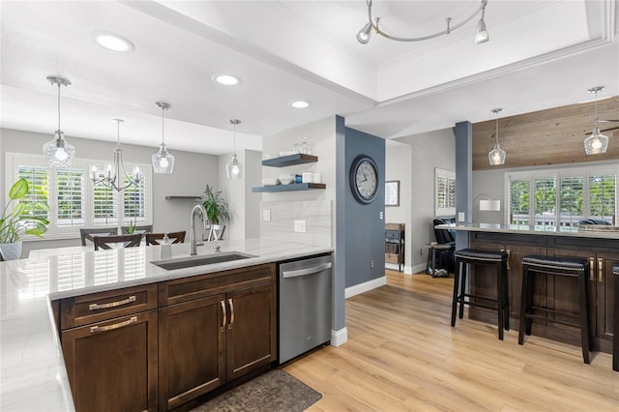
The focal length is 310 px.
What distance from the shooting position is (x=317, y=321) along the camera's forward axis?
278cm

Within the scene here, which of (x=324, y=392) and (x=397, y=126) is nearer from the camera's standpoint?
(x=324, y=392)

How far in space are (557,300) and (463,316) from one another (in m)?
0.95

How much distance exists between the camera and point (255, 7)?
1818 millimetres

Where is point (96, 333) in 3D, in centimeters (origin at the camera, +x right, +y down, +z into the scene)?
(-111, 66, 161)

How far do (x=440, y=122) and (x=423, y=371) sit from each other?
2.67m

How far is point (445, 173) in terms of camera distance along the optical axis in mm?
6848

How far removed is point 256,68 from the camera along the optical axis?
80.1 inches

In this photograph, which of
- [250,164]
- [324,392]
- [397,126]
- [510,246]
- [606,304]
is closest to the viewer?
[324,392]

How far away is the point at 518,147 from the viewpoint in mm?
6875

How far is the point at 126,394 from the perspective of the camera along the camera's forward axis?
1.71 metres

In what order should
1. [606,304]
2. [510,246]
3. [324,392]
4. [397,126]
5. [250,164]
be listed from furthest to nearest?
[250,164] → [397,126] → [510,246] → [606,304] → [324,392]

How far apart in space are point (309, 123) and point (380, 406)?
102 inches

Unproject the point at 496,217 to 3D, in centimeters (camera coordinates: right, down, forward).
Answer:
(479, 28, 791)

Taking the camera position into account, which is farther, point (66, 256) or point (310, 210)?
point (310, 210)

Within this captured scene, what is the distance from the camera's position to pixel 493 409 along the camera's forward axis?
6.45 feet

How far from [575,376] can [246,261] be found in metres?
2.61

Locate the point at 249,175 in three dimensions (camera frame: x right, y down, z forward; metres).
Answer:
(-1.34, -0.68, 6.85)

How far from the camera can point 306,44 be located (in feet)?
7.01

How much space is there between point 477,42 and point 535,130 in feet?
21.3

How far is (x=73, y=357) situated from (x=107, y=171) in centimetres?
361

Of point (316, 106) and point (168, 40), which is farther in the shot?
point (316, 106)

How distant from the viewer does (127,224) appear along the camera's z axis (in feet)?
19.6
